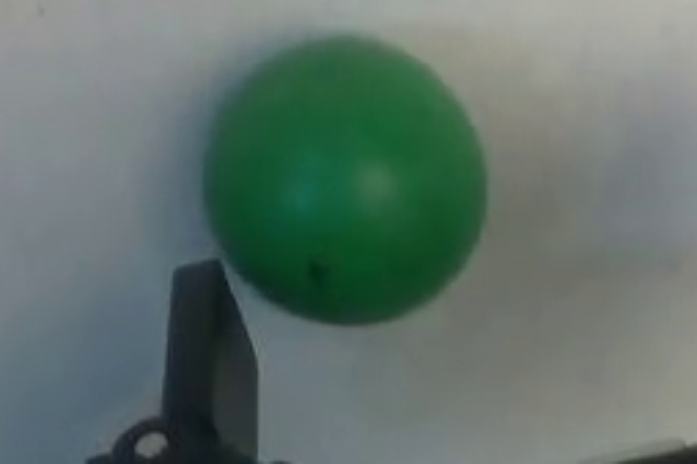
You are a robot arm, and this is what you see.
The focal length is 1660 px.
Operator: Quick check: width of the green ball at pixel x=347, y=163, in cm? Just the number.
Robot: 4.3
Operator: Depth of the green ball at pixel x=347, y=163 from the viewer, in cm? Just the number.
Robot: 23.9
